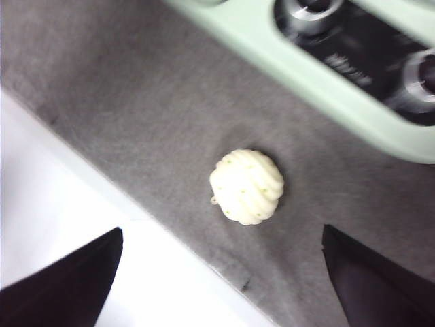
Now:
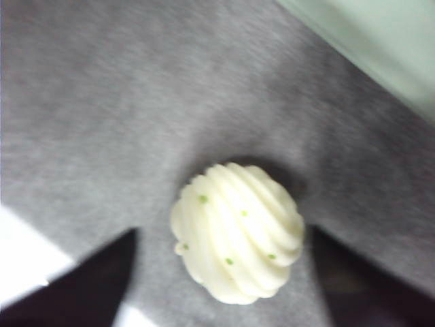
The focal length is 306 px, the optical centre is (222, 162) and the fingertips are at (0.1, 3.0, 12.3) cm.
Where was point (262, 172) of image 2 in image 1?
[260, 153]
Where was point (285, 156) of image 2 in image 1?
[273, 148]
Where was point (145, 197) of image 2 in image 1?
[194, 173]
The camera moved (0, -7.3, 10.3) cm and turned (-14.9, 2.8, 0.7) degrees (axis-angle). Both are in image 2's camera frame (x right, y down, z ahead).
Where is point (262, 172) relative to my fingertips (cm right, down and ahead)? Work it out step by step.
Match in image 1: (260, 153)
Lens distortion: small
Without the rotation = (260, 153) rotated by (14.9, -2.8, -0.7) degrees = (245, 71)
Disparity in y = 71 − 172 = -101 px
Pixels from centre = 71 − 162 = -91 px
Depth = (focal length × move down − pixels from centre × move ahead) ÷ disparity = (306 × (-7.3) − (-91) × 10.3) ÷ (-101) = (-2233.8 − (-937.3)) ÷ (-101) = -1296.5 ÷ (-101) = 12.8 cm
Right of the camera = (x − centre x) × depth ÷ focal length = (262 − 222) × 12.8 ÷ 306 = 1.7 cm
Down from the camera = (y − centre y) × depth ÷ focal length = (172 − 162) × 12.8 ÷ 306 = 0.4 cm
From the fingertips = (right, down, depth) − fingertips = (1.7, 0.4, 12.8) − (0.1, 3.0, 12.3) = (1.6, -2.6, 0.5) cm
Would the fingertips close on that exact spot? no
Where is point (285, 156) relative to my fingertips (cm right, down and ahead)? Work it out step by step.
Match in image 1: (273, 148)
Lens distortion: small
Without the rotation = (273, 148) rotated by (14.9, -2.8, -0.7) degrees = (259, 65)
Disparity in y = 65 − 156 = -91 px
Pixels from centre = 65 − 162 = -97 px
Depth = (focal length × move down − pixels from centre × move ahead) ÷ disparity = (306 × (-7.3) − (-97) × 10.3) ÷ (-91) = (-2233.8 − (-999.1)) ÷ (-91) = -1234.7 ÷ (-91) = 13.6 cm
Right of the camera = (x − centre x) × depth ÷ focal length = (285 − 222) × 13.6 ÷ 306 = 2.8 cm
Down from the camera = (y − centre y) × depth ÷ focal length = (156 − 162) × 13.6 ÷ 306 = -0.3 cm
From the fingertips = (right, down, depth) − fingertips = (2.8, -0.3, 13.6) − (0.1, 3.0, 12.3) = (2.7, -3.3, 1.3) cm
Would the fingertips close on that exact spot? no
